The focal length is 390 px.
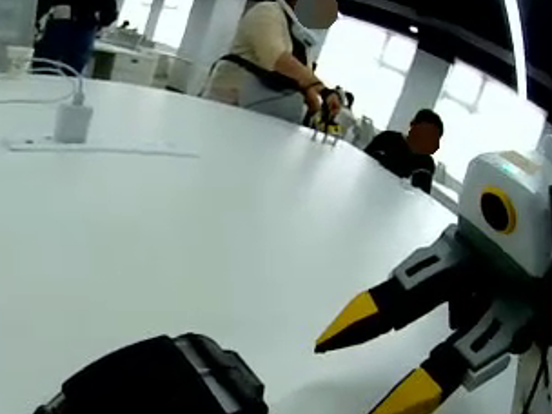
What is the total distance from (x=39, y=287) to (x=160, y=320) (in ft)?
0.283

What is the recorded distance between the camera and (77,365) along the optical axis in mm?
175

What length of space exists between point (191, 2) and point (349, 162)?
19.379ft

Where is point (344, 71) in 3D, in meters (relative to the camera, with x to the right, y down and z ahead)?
(1.158, -2.087, 5.693)

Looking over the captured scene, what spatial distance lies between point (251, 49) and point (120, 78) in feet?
7.177

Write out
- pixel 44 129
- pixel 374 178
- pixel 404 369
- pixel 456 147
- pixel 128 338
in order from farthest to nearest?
pixel 456 147 > pixel 374 178 > pixel 44 129 > pixel 404 369 > pixel 128 338

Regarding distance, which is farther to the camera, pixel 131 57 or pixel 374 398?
pixel 131 57

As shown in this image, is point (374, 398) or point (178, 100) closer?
point (374, 398)

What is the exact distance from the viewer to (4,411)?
128 millimetres

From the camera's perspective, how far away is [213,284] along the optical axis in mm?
308

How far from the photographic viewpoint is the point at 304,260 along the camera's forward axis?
435mm

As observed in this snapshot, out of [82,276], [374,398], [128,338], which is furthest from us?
[374,398]

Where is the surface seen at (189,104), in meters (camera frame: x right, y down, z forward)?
(-0.247, -0.321, 1.145)

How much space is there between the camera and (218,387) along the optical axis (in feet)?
0.330

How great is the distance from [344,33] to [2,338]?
6304 millimetres

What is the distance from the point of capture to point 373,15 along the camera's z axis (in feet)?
16.955

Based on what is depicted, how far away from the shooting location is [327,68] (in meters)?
5.902

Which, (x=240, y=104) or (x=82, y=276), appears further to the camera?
(x=240, y=104)

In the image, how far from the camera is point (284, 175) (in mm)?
758

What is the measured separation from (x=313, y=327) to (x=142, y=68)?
11.707 feet

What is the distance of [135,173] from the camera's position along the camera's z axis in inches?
18.01

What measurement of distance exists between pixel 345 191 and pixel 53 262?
2.382ft

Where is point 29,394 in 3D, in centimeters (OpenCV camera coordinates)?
(-11.8, 9.1, 14.4)
